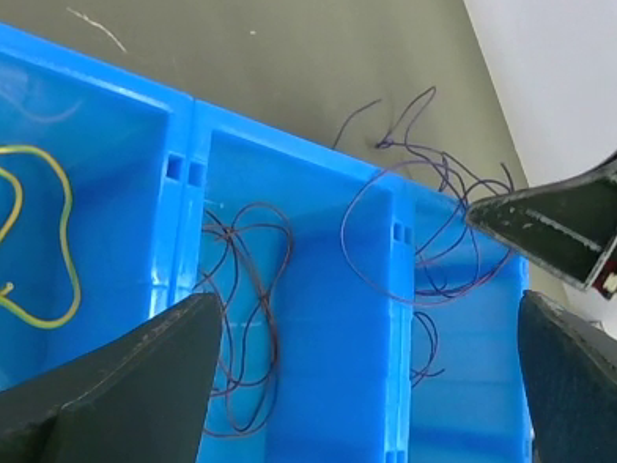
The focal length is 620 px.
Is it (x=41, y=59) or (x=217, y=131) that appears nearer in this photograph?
(x=41, y=59)

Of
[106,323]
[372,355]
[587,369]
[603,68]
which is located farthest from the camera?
[603,68]

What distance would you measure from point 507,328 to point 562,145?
0.32m

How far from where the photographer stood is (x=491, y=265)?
1.615 ft

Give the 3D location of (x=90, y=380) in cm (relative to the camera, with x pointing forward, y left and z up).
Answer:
(9.4, 3.2, -2.2)

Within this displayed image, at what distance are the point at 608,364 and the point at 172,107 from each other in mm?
235

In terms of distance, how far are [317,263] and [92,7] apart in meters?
0.21

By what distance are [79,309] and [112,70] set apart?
122 millimetres

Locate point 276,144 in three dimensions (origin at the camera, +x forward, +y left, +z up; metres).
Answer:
(0.324, 0.016, 0.046)

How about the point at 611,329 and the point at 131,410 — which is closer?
the point at 131,410

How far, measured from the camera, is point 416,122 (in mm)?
591

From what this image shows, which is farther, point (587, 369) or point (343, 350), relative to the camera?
point (343, 350)

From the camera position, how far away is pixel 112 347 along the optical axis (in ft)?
0.36

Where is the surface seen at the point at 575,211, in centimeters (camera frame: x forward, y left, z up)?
(32.7, -14.7, 1.1)

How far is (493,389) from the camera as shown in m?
0.47

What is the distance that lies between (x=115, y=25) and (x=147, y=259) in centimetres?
19.5

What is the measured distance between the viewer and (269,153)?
0.33 meters

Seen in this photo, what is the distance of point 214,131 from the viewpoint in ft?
0.99

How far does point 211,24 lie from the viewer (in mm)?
447

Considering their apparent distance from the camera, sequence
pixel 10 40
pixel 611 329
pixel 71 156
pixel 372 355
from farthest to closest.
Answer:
pixel 611 329 → pixel 372 355 → pixel 71 156 → pixel 10 40

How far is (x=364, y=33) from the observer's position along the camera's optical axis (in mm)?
555

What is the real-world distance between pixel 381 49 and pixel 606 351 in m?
0.51

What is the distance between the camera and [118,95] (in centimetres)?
27.2
